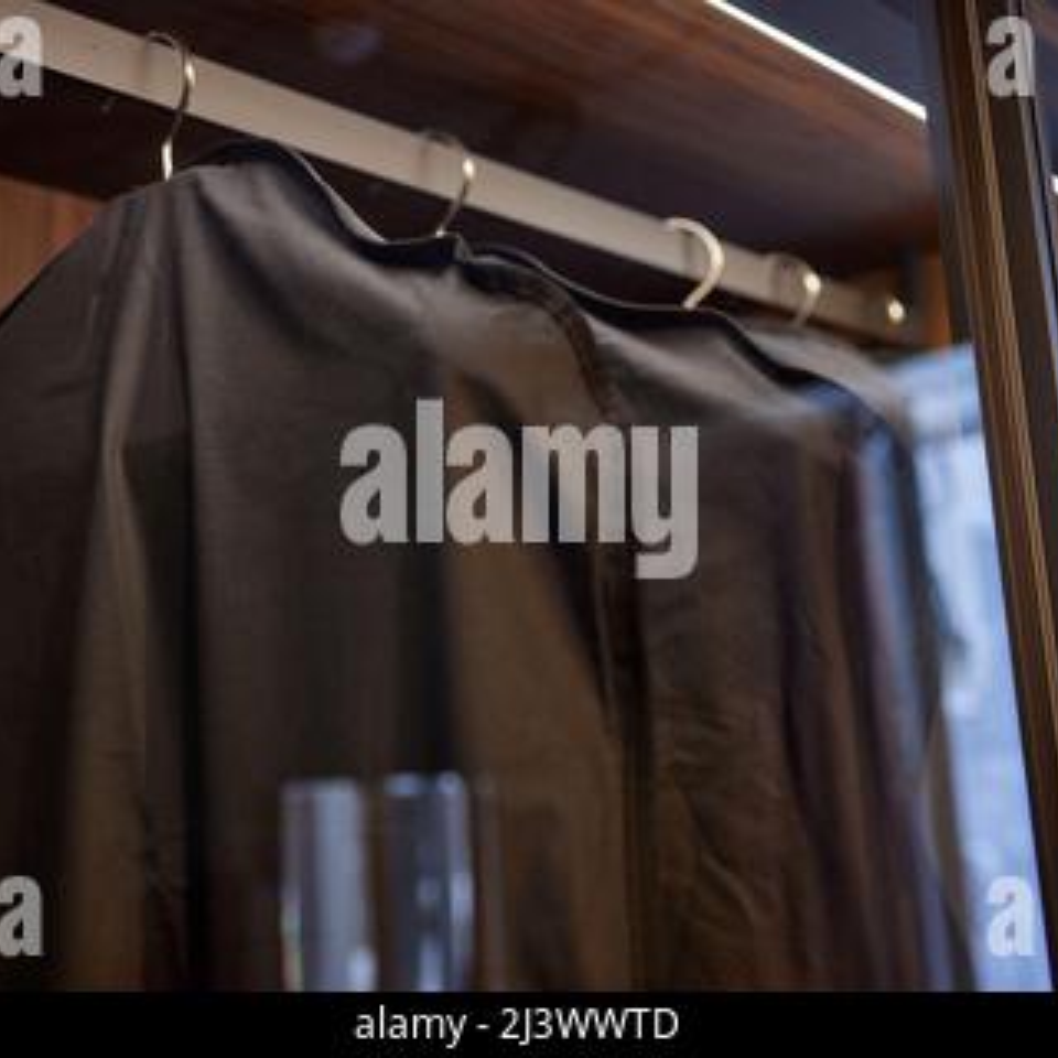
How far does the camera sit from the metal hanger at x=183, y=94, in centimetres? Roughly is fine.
115 cm.
